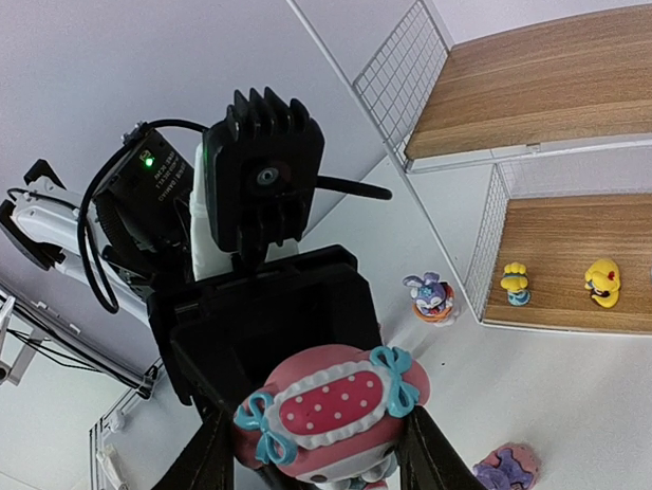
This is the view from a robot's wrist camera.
the point at [61, 319] → the round pink toy @ [327, 409] length	73 centimeters.
farther target (the point at [100, 92], the round pink toy @ [327, 409])	The point at [100, 92].
distance from camera to the point at [99, 323]	62 centimeters.
the point at [518, 82] depth (from camera)	23 centimeters.
distance between the point at [100, 92] and the point at [147, 220]	45 centimeters.
camera range gap the point at [37, 388] over the point at [61, 319]	9 centimeters.
